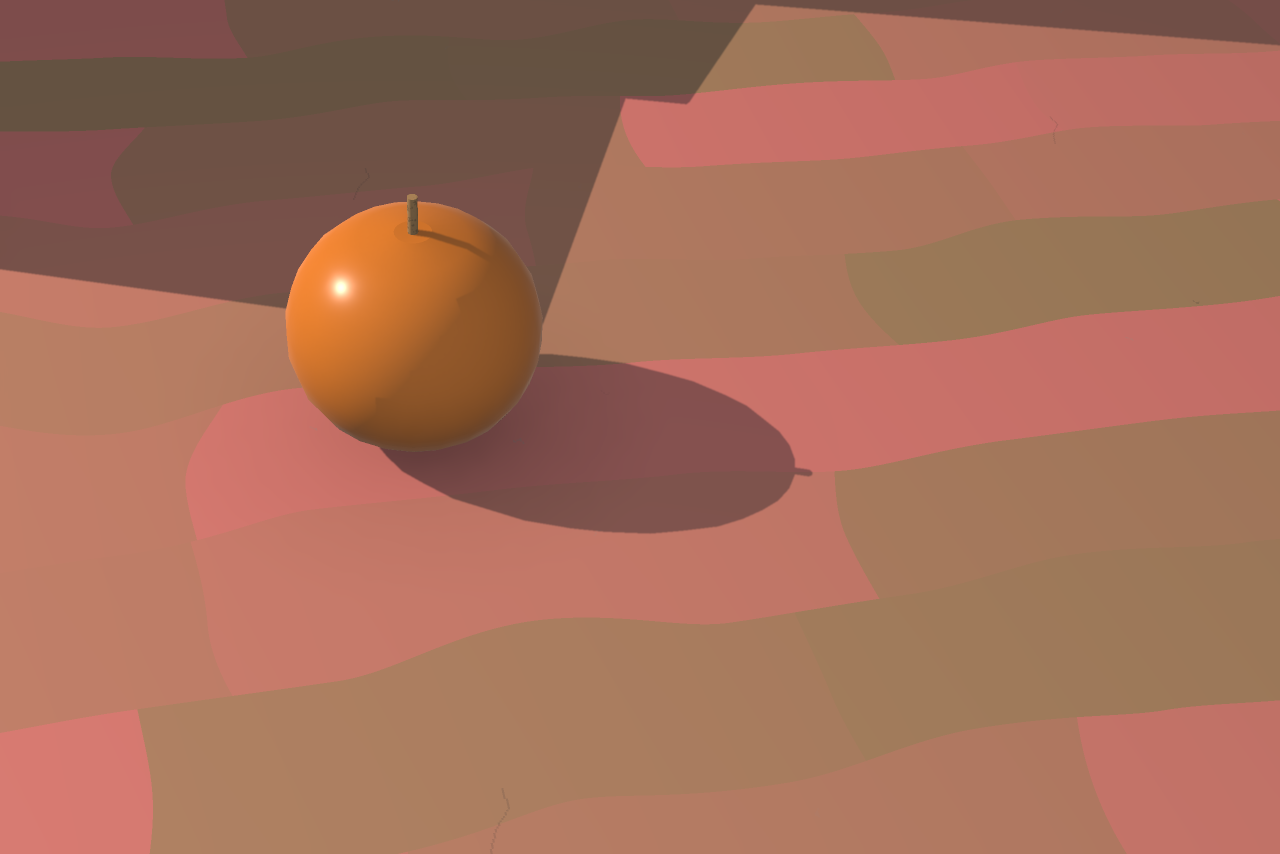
Between point <721, 7> and point <275, 449>, the one closer to the camera is point <275, 449>.
Point <80, 822> lies at roughly 336 mm from the camera.
Comparing point <95, 30> and point <367, 302>, the more distant object is point <95, 30>.
Of point <486, 323> and point <171, 829>, the one farther from the camera is point <486, 323>.
The Euclidean distance from point <171, 829> to point <95, 30> measures 327 mm.
Taking depth into account, point <80, 822> and point <275, 449> are 114 mm apart.
